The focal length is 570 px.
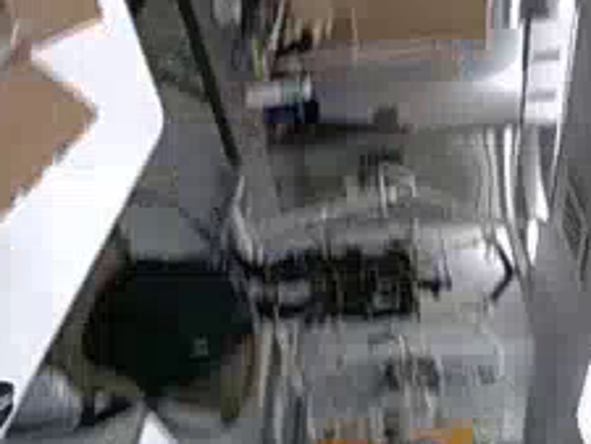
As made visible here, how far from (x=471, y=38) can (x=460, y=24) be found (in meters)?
0.120

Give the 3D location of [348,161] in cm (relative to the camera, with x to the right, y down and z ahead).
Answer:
(47.3, -55.6, 520.4)

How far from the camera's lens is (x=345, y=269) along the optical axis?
10.410 feet

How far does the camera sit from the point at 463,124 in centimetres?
510.7

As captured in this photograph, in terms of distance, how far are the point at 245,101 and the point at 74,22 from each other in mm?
1221

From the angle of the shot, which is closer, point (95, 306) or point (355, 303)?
point (95, 306)

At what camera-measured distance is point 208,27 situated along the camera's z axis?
1.377 metres

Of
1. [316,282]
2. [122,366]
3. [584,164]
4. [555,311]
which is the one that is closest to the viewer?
[122,366]

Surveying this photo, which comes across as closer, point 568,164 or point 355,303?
point 355,303

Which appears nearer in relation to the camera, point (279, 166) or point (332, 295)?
point (332, 295)

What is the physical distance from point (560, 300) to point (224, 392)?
5226mm

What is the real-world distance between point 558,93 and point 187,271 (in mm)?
3735

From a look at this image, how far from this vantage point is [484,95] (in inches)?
202.63

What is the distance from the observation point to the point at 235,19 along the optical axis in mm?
1457

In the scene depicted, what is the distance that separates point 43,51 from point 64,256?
0.233 meters

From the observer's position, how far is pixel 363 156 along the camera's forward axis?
5.186 metres

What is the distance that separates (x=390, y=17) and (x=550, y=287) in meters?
3.925

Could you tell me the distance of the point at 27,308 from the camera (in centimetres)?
58.1

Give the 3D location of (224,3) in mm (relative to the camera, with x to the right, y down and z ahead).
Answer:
(-184, -562, 1431)

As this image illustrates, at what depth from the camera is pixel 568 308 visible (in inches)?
222.86

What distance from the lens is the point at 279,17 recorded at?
1708 millimetres

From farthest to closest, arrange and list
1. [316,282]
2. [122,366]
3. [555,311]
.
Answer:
[555,311] → [316,282] → [122,366]

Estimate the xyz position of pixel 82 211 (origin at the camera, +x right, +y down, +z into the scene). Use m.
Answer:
(-0.260, -0.013, 0.689)
